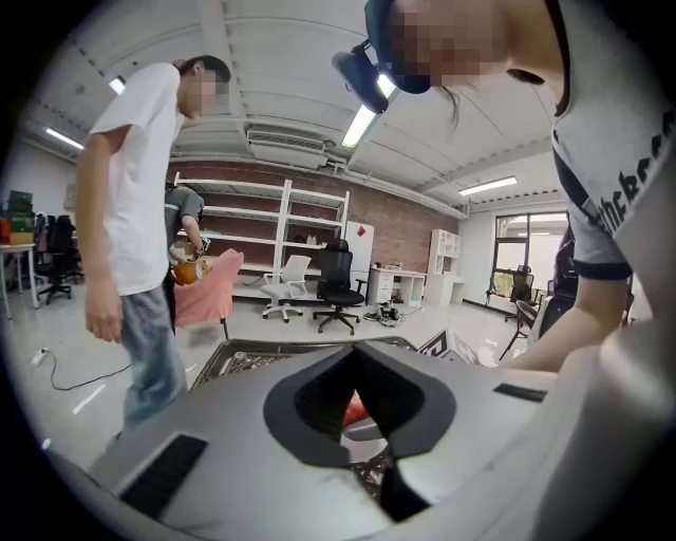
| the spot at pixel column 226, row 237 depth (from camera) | 75.6 inches |
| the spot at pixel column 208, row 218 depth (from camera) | 85.0 inches |
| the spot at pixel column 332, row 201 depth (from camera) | 98.1 inches |
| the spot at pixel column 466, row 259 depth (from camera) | 139.5 inches |
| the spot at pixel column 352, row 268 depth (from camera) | 100.5 inches |
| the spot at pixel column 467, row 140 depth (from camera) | 59.2 inches |
